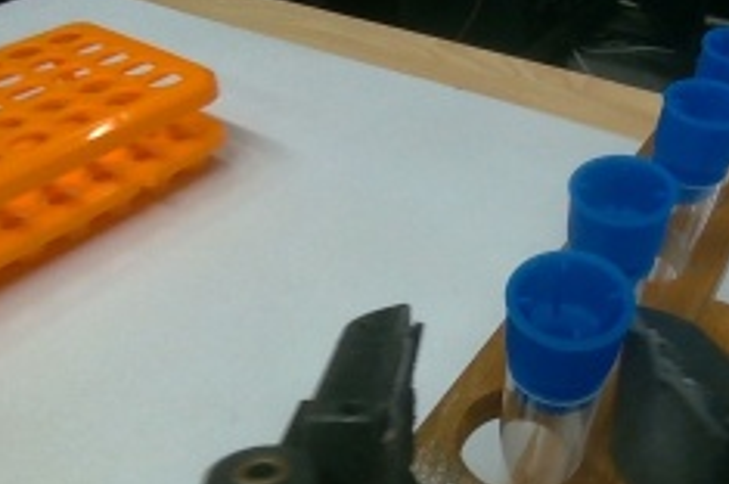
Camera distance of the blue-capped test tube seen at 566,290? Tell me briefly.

Around 7.8cm.

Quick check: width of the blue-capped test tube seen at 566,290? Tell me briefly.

Around 1.2cm, I'd say.

